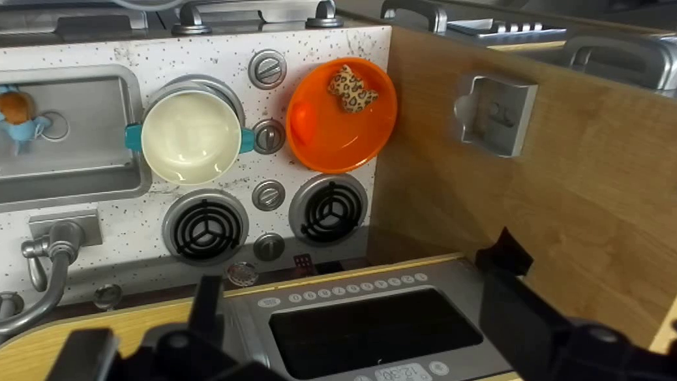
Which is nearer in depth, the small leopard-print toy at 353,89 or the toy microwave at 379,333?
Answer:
The toy microwave
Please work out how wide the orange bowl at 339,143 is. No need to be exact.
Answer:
Approximately 6 inches
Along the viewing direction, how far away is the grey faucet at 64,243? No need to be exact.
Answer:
Approximately 26 inches
